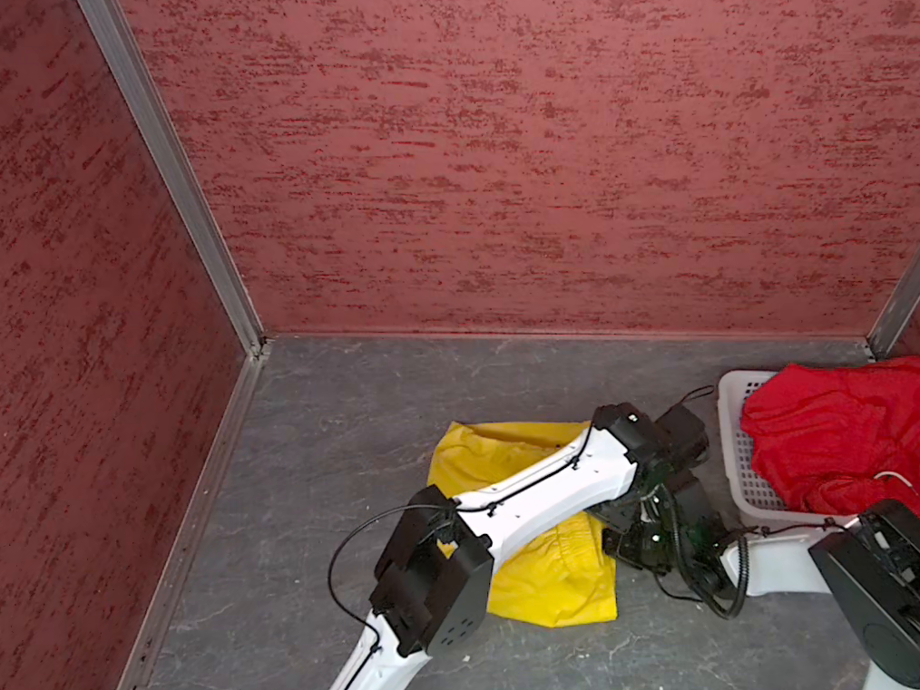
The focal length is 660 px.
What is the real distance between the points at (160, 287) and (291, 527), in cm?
40.6
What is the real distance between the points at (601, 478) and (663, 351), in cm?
65.6
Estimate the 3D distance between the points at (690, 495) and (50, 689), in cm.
77.3
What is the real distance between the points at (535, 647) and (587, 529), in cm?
16.9
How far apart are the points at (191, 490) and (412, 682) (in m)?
0.510
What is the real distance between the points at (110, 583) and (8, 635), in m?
0.167
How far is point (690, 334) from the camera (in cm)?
128.0
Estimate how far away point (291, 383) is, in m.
1.174
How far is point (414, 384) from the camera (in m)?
1.171
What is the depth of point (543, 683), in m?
0.847
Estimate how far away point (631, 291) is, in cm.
118.9
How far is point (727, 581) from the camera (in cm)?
71.9
